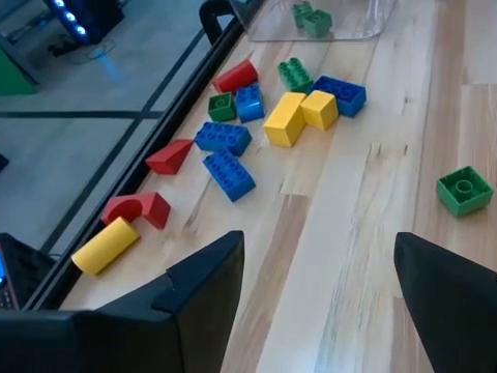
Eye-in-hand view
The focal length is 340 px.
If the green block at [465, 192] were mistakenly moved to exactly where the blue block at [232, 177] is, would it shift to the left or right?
Left
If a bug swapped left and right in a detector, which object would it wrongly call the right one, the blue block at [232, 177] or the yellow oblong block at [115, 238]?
The yellow oblong block
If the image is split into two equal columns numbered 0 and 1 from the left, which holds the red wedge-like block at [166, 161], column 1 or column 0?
Column 0
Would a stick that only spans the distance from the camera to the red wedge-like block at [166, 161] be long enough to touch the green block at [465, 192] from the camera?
Yes
